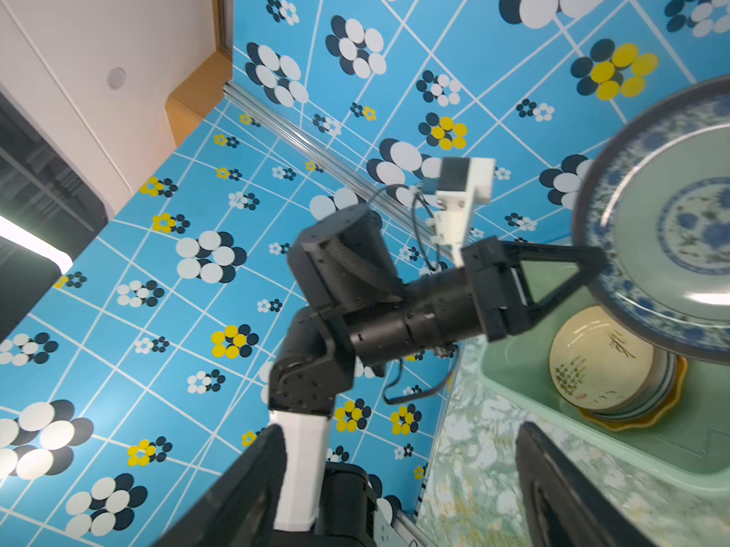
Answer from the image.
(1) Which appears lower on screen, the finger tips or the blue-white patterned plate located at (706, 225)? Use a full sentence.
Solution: In the picture, the finger tips appear lower than the blue-white patterned plate located at (706, 225).
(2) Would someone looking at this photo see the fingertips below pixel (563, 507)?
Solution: No.
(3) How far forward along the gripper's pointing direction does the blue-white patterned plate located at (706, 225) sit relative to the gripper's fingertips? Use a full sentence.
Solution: For the fingertips to be even with the blue-white patterned plate located at (706, 225), the arm must advance 166 mm.
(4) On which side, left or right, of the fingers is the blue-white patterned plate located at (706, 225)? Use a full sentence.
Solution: Compared with the jaws, the blue-white patterned plate located at (706, 225) is off to the right.
